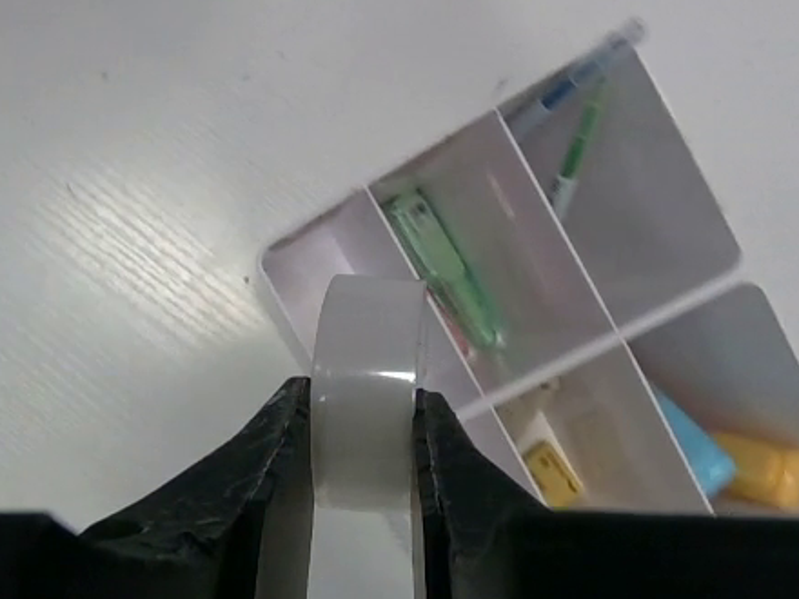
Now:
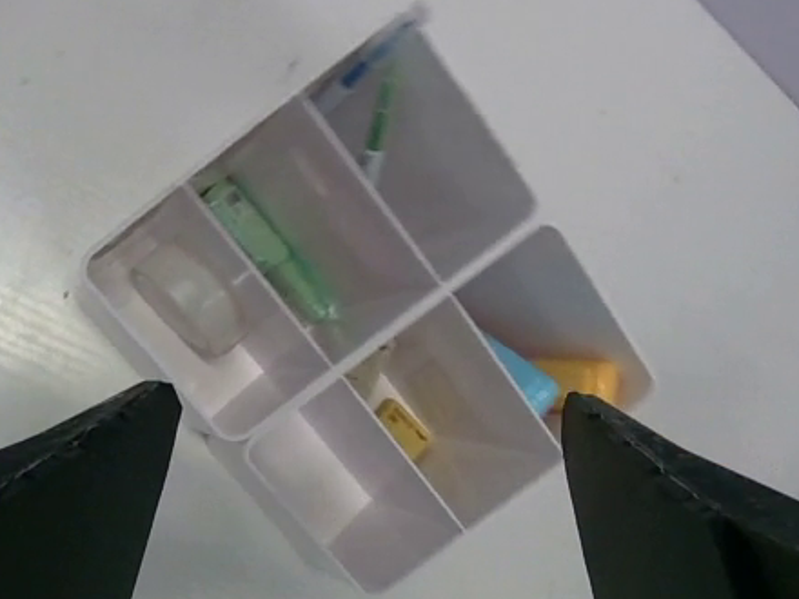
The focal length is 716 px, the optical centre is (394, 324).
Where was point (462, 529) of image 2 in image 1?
hidden
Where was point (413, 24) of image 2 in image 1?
[625, 43]
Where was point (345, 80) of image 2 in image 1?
[546, 100]
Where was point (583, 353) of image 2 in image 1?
[775, 434]
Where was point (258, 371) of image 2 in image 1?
hidden
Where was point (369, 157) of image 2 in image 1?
[561, 183]
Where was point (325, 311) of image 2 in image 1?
[493, 337]
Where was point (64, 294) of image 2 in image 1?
[245, 279]
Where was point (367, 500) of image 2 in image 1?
hidden
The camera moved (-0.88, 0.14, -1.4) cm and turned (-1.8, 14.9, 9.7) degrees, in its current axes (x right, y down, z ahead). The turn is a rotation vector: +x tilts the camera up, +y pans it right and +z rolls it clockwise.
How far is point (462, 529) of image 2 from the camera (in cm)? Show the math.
Same point in image 1: hidden, so can't triangulate
Estimated depth ≈ 30.8 cm
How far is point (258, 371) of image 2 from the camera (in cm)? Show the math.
Same point in image 1: hidden, so can't triangulate
Estimated depth ≈ 36.1 cm
